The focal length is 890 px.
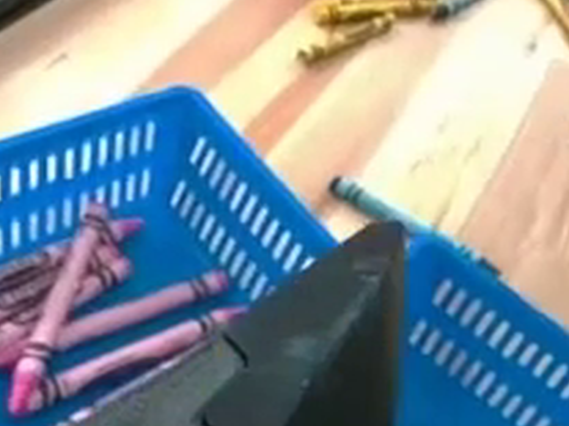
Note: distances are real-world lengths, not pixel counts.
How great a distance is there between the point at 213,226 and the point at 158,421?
32.5cm

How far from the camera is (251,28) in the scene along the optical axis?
0.513 metres

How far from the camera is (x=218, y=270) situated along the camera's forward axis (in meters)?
0.391

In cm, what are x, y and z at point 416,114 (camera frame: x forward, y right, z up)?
(49.7, 7.5, 5.5)

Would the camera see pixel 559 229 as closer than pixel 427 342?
No

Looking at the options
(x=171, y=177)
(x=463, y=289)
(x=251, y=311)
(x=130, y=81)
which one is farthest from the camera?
(x=130, y=81)

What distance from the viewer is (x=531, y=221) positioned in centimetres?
46.1

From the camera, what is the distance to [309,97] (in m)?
0.485

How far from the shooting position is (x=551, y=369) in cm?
34.8

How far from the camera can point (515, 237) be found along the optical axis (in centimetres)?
45.0

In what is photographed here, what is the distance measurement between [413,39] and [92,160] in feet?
0.799

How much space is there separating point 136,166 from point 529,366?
18.0 cm

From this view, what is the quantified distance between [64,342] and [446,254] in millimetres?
144

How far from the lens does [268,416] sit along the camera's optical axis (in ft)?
0.213

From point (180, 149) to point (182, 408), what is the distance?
33.1 centimetres

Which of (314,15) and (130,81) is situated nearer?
(130,81)

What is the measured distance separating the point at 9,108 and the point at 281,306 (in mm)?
371

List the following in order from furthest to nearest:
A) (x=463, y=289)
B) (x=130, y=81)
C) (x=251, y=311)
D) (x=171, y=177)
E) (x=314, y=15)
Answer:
(x=314, y=15) → (x=130, y=81) → (x=171, y=177) → (x=463, y=289) → (x=251, y=311)

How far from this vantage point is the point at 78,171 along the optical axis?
0.371 metres

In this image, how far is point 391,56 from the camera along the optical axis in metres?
0.528

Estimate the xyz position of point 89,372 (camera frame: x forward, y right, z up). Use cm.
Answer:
(34.2, -6.5, -5.5)

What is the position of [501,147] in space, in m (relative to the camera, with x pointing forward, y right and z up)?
(0.497, 0.124, 0.037)

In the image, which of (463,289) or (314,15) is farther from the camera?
(314,15)
